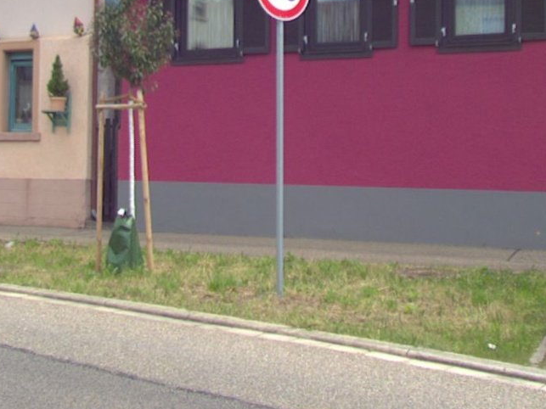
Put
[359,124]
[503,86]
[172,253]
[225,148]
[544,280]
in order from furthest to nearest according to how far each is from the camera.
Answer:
[225,148] > [359,124] > [503,86] > [172,253] > [544,280]

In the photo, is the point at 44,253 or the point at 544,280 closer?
the point at 544,280

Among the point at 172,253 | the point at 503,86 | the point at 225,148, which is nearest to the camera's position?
the point at 172,253

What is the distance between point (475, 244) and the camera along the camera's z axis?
11694mm

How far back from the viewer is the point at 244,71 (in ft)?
42.5

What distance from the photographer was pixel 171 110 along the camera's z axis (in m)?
13.4

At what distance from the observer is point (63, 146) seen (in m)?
14.3

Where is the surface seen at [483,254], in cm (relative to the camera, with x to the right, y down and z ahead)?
(270, 61, 1110)

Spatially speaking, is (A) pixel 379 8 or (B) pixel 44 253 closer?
(B) pixel 44 253

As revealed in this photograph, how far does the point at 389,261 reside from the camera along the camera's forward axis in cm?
1056

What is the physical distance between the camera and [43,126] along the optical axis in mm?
14497

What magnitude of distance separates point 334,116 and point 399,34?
149 cm

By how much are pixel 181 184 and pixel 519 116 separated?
523cm

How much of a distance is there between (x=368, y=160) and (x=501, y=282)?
3.81 meters

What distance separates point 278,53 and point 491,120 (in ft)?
10.7

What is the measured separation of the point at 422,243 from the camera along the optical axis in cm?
1197

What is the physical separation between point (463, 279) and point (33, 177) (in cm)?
842

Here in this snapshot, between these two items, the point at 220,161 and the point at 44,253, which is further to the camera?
the point at 220,161

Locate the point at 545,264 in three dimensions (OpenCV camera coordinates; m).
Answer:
(3.18, 0.67, 10.16)

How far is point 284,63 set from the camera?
41.6 feet

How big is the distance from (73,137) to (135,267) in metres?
5.71

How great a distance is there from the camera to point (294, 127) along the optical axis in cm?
1265

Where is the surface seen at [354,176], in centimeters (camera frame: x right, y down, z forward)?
(117, -41, 1232)
